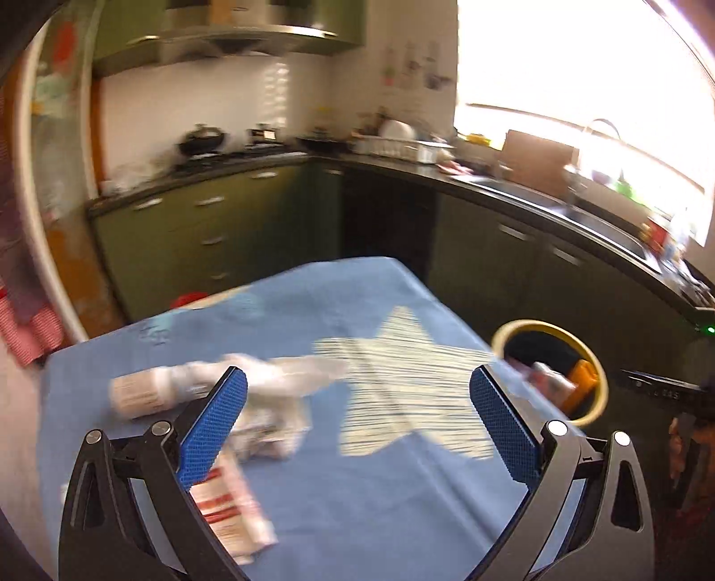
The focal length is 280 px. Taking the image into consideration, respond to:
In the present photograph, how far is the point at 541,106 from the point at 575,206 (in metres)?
0.516

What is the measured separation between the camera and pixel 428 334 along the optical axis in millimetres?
340

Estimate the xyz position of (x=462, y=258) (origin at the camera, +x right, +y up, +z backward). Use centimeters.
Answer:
(37.3, 12.6, -90.3)

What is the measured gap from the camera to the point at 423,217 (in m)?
0.981

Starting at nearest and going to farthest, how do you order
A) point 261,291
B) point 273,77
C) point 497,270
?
point 261,291 < point 497,270 < point 273,77

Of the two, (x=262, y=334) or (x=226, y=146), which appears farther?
(x=226, y=146)

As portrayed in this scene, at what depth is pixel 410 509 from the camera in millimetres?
166

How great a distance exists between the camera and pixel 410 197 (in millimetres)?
994

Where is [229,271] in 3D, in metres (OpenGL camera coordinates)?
(-0.711, 0.134, -1.439)

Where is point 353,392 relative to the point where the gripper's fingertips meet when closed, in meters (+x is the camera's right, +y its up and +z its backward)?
(-0.001, -0.063, -0.136)

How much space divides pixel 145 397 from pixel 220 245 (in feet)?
4.294

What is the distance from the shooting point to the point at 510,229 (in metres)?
0.714

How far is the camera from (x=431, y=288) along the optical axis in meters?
1.079

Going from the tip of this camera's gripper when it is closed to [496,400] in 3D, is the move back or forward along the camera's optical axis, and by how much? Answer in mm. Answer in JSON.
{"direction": "back", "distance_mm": 46}

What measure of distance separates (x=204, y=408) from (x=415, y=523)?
0.616ft

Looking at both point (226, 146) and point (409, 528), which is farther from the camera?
point (226, 146)

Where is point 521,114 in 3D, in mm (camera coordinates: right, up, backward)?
(807, 876, -938)

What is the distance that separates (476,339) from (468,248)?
0.619 meters

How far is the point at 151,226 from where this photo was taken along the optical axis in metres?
1.049

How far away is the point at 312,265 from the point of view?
449mm

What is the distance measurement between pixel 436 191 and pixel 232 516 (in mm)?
990

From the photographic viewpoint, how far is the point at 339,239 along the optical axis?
1.508m

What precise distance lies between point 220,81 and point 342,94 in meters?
0.895

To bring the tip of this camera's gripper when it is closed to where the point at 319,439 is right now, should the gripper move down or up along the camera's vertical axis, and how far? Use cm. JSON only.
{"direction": "down", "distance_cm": 9.4}

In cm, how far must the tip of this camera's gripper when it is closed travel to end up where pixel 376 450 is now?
13.3

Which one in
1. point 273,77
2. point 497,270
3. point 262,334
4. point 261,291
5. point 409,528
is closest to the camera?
point 409,528

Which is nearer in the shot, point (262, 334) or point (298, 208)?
point (262, 334)
